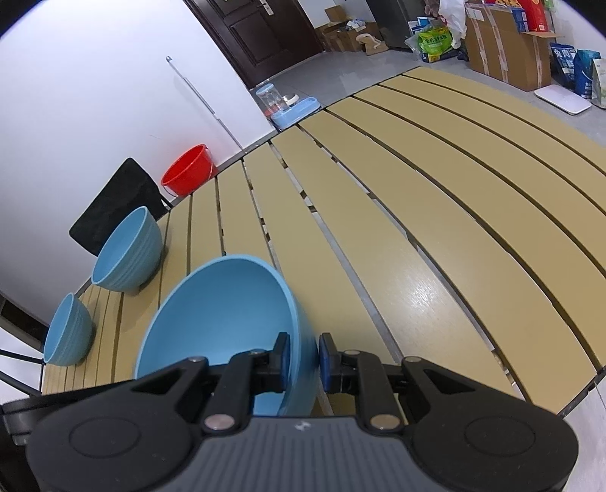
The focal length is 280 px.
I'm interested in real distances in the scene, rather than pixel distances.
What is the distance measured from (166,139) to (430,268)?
1.660m

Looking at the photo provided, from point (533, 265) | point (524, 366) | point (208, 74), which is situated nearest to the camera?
point (524, 366)

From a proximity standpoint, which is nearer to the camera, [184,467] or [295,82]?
[184,467]

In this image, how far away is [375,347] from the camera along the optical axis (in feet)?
0.610

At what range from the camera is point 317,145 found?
381mm

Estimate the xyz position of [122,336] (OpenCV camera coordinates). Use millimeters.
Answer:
(-275, 97, 351)

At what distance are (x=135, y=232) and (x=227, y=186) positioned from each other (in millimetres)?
183

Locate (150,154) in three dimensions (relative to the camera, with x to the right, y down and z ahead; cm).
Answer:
(-92.3, -70.3, 139.3)

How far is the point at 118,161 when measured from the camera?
1.340m

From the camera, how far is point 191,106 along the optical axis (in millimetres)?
1266

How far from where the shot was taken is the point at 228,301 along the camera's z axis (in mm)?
194

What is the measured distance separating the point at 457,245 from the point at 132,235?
0.478m

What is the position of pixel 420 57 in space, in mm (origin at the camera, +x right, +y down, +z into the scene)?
(877, -1624, 1524)

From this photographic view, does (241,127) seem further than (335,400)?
Yes

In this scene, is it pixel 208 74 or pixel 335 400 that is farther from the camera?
pixel 208 74

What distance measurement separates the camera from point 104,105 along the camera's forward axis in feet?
3.492

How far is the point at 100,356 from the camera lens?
357mm

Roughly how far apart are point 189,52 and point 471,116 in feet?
4.841

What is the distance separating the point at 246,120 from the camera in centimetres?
142.6

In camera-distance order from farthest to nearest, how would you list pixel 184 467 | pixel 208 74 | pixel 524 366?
1. pixel 208 74
2. pixel 524 366
3. pixel 184 467

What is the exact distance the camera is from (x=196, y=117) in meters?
1.323

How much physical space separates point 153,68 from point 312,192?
1471 millimetres
